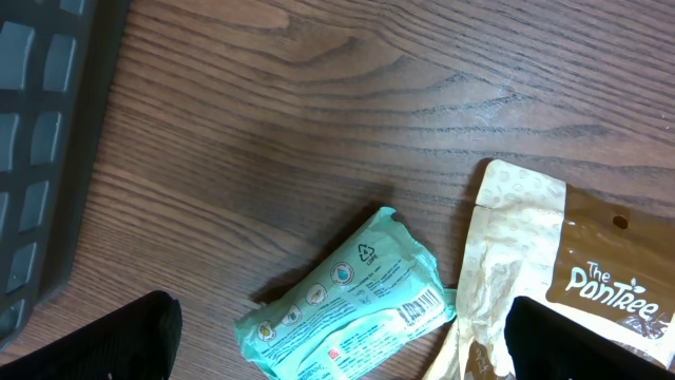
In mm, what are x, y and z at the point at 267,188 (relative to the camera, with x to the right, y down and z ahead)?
(-45, -2, 215)

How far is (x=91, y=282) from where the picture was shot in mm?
242

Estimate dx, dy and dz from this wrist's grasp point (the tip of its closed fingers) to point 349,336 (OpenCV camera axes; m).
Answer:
(0.007, 0.053, 0.109)

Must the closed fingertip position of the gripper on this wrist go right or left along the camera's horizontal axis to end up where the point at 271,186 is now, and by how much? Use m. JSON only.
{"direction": "left", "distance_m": 0.041}

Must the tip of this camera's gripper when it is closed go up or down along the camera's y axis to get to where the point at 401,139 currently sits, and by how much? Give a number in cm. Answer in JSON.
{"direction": "up", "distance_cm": 6.4}

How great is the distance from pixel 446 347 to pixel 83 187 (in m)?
0.257

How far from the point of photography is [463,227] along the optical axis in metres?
0.207

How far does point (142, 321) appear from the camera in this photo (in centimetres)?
8.1

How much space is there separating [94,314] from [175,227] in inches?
3.85

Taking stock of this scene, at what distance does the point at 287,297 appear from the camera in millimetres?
200

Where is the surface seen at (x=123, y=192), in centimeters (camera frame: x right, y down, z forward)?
(-14.3, 0.1, 22.5)

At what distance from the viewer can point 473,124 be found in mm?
195

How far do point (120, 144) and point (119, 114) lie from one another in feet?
0.061

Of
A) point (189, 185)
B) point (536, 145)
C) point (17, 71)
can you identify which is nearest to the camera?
point (17, 71)

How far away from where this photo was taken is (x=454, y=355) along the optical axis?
0.711 feet

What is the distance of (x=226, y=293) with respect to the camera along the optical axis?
0.762ft

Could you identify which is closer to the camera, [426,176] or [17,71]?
[17,71]

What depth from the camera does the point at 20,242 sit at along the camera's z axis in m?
0.173

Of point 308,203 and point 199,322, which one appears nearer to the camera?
point 308,203

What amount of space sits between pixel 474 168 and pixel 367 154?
0.205ft

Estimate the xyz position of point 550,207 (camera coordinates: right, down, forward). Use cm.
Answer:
(11.1, 0.9, 18.0)

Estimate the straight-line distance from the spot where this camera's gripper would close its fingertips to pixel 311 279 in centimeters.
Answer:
10.2

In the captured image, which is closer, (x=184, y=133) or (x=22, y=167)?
(x=22, y=167)

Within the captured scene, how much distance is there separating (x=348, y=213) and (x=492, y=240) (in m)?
0.082

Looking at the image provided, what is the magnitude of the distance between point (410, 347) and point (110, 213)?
22.0cm

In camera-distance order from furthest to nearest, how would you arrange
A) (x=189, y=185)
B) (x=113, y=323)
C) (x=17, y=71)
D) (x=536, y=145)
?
1. (x=189, y=185)
2. (x=536, y=145)
3. (x=17, y=71)
4. (x=113, y=323)

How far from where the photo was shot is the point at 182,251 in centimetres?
22.9
